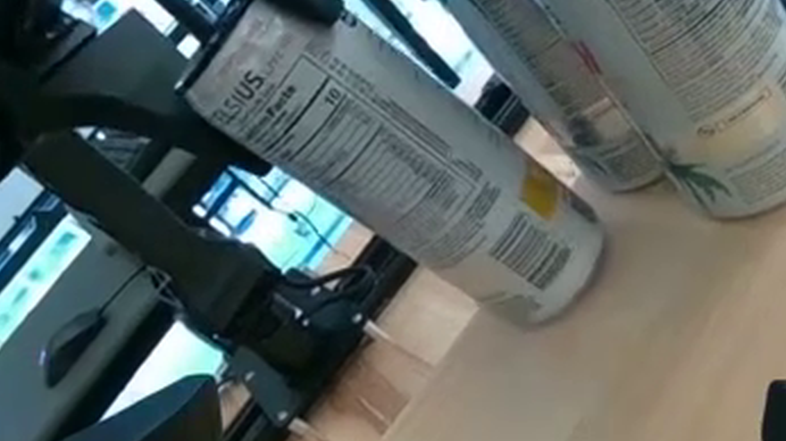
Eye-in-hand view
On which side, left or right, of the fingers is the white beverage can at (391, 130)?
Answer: left
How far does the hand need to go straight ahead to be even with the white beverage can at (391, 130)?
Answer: 13.0 cm
